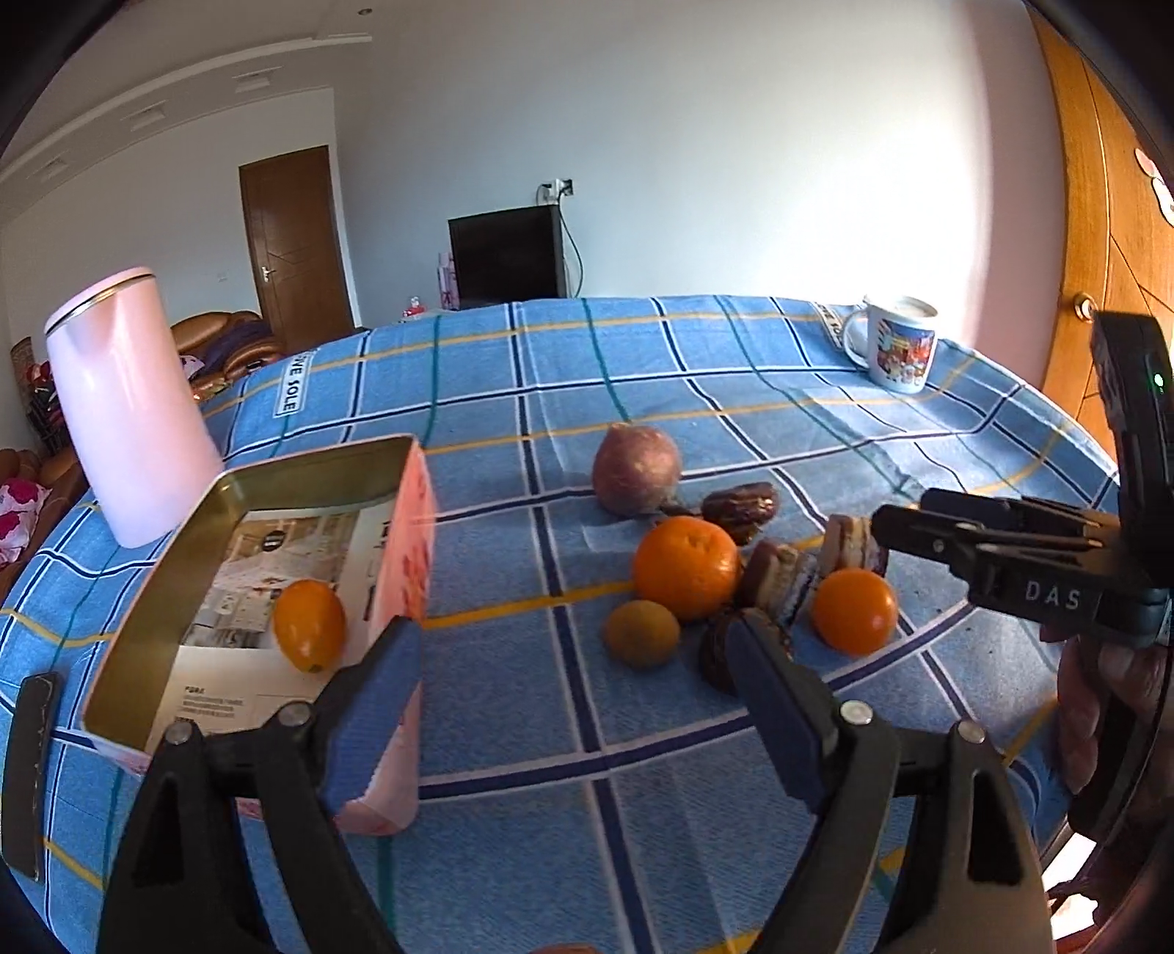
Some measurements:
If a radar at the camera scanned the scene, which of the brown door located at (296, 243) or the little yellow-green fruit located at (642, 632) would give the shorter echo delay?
the little yellow-green fruit
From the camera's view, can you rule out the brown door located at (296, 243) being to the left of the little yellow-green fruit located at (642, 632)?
no
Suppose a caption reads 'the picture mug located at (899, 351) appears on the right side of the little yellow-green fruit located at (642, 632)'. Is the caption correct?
yes
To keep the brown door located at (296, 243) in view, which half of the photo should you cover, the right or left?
right
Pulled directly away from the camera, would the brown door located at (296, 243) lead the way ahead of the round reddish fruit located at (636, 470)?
yes
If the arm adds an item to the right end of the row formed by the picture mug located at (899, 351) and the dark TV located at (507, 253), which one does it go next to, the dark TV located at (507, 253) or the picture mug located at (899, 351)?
the picture mug
